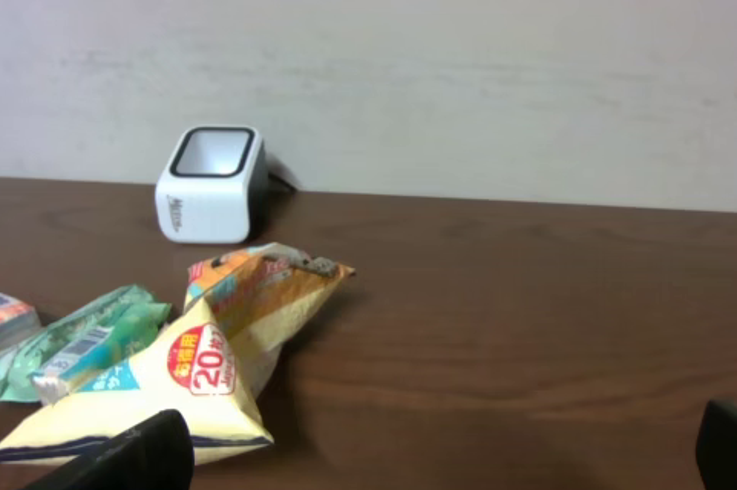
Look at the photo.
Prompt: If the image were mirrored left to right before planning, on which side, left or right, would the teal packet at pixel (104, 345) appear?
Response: right

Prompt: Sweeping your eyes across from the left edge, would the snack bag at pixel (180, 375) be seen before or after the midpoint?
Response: before

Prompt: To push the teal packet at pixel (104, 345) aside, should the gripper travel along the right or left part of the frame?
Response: left

